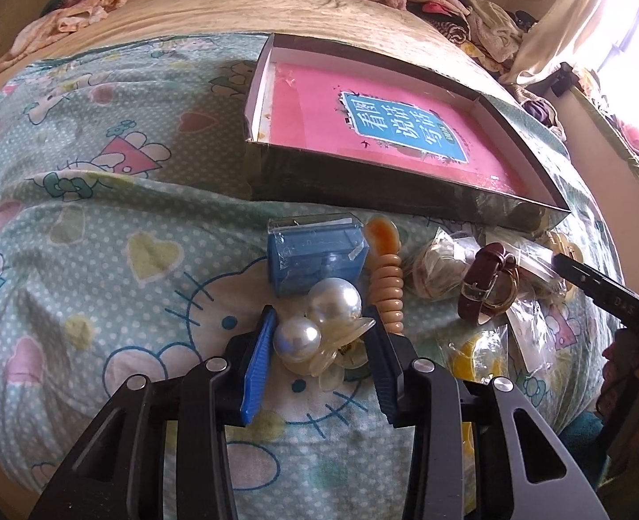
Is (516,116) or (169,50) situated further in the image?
(516,116)

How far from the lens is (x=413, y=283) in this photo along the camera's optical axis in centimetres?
14.0

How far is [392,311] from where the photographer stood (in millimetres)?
127

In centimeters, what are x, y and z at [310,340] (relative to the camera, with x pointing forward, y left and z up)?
(9.9, 0.3, -3.0)

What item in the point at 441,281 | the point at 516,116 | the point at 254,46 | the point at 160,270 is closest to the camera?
the point at 160,270

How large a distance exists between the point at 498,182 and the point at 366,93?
16.7cm

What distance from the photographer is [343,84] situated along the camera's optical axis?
248mm

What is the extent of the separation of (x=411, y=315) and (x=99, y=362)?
16.3cm

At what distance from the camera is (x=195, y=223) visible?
131 mm

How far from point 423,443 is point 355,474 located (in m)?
0.082

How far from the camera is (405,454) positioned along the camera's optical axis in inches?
4.25

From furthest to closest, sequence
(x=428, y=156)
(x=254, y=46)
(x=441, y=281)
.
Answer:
1. (x=254, y=46)
2. (x=428, y=156)
3. (x=441, y=281)

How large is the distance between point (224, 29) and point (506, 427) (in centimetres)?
50.6

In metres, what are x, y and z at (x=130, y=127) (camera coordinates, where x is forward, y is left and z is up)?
(0.156, 0.148, 0.101)

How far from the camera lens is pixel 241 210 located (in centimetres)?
13.1

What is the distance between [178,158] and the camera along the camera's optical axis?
0.500ft

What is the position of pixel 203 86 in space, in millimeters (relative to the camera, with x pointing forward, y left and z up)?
(193, 105, 154)

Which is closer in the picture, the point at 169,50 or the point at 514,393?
the point at 514,393

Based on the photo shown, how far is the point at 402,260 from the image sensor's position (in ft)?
0.500

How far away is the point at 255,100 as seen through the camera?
14.5 centimetres

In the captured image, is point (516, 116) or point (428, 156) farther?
point (516, 116)

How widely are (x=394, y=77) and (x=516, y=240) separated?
241 millimetres

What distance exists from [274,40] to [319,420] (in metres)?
0.340
